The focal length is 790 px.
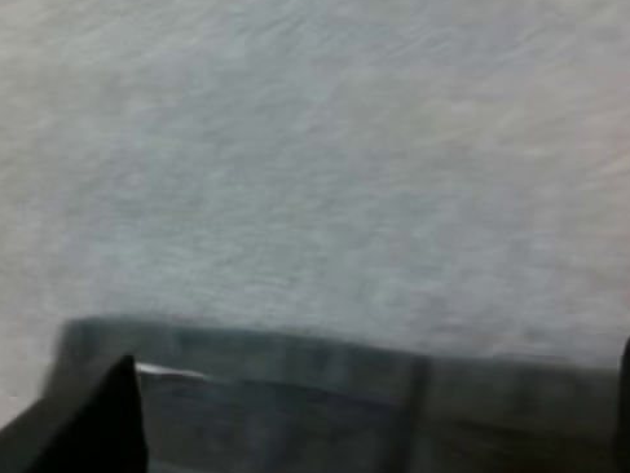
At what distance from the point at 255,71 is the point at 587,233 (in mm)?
152

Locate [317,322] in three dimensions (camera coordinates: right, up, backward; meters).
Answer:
(0.001, -0.029, -0.270)

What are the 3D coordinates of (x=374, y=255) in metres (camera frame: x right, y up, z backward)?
(0.021, -0.007, -0.272)

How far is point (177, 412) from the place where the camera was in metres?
0.28

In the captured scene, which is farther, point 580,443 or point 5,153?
point 5,153

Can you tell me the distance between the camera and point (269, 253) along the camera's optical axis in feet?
0.95

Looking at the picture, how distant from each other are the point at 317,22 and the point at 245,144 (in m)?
0.06

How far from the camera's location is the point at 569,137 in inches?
10.25

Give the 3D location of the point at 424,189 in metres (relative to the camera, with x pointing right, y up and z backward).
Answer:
(0.038, 0.017, -0.274)

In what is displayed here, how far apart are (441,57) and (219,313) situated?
4.94 inches

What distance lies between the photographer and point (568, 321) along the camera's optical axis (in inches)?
9.37

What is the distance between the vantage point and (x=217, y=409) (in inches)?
10.70

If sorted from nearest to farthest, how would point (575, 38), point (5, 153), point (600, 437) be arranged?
point (600, 437)
point (575, 38)
point (5, 153)

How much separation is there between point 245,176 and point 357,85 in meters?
0.06

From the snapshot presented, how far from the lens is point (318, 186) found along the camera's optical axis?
0.29 metres

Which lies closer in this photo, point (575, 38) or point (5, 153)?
point (575, 38)

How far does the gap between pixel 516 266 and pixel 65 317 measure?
0.574 feet

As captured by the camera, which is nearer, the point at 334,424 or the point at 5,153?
the point at 334,424

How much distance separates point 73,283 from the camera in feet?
1.04

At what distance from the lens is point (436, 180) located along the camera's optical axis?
0.898 feet

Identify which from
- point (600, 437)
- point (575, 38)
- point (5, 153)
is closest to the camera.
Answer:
point (600, 437)

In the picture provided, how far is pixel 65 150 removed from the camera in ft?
1.15

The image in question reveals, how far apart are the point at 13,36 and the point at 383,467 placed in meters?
0.29
